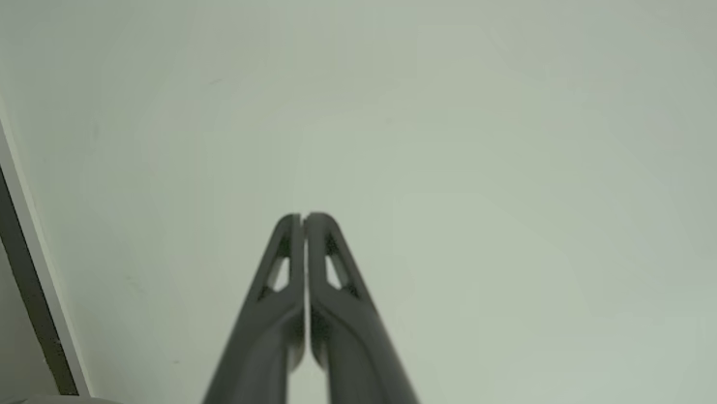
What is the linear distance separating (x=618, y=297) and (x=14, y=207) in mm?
974

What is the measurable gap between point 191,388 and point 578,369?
2.384 feet

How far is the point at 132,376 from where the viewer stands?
86.2 centimetres

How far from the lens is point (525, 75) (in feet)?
2.090

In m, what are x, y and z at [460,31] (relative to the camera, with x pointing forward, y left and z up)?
(0.601, -0.125, 0.212)

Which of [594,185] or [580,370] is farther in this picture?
[580,370]

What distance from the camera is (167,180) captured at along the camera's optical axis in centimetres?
66.4

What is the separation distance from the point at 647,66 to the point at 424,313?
19.05 inches

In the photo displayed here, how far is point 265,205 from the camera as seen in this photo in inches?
27.55

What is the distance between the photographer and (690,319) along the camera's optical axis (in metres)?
0.875

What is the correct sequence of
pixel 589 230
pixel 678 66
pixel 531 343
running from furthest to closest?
1. pixel 531 343
2. pixel 589 230
3. pixel 678 66

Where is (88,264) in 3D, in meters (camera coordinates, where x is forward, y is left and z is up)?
(0.724, 0.441, -0.103)

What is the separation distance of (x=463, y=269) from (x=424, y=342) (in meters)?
0.168

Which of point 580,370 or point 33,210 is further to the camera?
point 580,370

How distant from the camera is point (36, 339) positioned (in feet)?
2.586

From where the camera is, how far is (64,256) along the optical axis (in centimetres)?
71.4

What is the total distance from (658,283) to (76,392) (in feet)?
3.460

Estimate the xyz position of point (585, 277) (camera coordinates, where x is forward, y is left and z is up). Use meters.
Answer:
(0.811, -0.362, -0.121)

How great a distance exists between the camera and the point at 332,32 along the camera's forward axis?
0.585 meters

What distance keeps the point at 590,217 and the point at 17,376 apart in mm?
967

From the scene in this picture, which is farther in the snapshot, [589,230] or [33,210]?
[589,230]

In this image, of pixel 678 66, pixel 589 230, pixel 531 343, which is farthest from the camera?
pixel 531 343

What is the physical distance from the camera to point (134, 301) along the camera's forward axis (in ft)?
2.531
